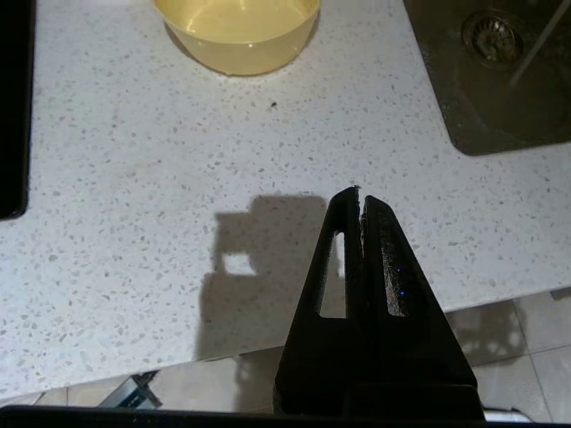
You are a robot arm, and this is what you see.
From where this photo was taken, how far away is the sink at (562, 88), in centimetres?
28.1
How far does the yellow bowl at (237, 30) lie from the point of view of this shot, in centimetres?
31.0
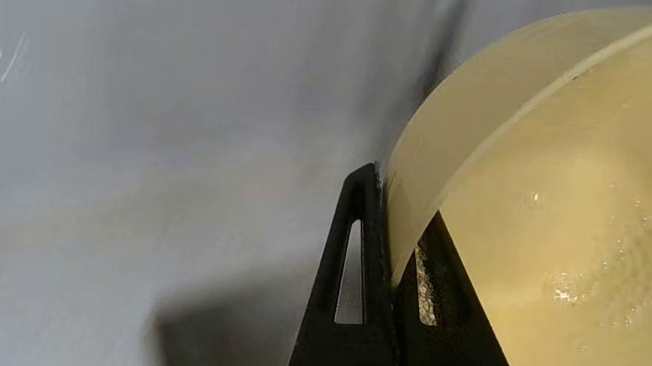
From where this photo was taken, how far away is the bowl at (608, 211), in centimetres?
16.1
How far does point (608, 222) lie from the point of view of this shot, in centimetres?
16.2
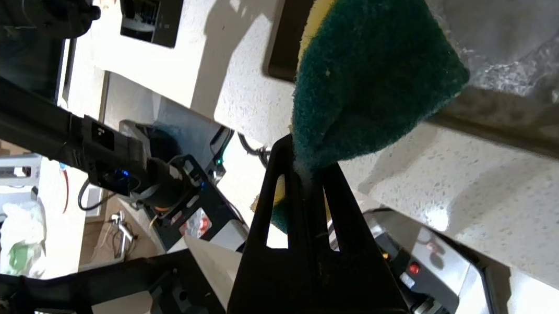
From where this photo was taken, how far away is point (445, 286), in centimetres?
89.0
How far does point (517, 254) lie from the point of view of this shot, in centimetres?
29.4
